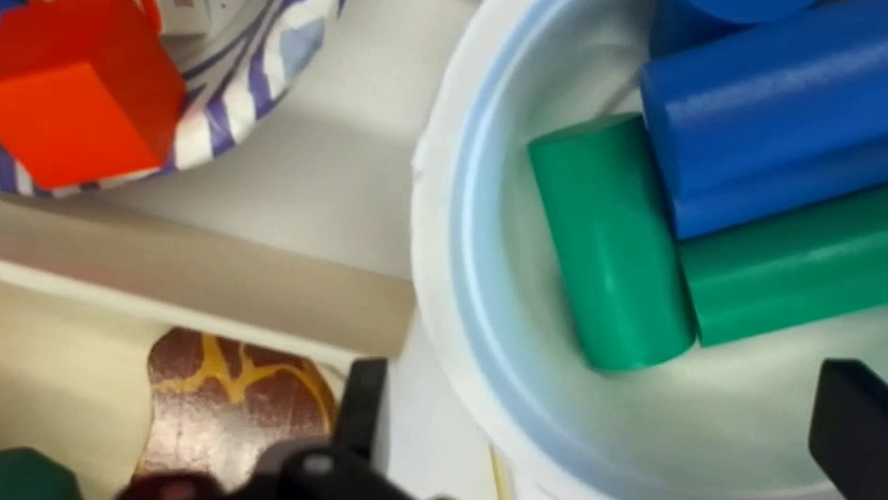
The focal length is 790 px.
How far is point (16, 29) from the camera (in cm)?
17.3
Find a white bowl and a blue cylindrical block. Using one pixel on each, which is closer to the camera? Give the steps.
White bowl: at (666, 447), depth ≈ 19.7 cm
Blue cylindrical block: at (861, 69), depth ≈ 16.7 cm
Compare the depths: 16.7 < 19.7
Closer: blue cylindrical block
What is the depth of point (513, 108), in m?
0.185
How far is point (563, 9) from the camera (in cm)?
17.0
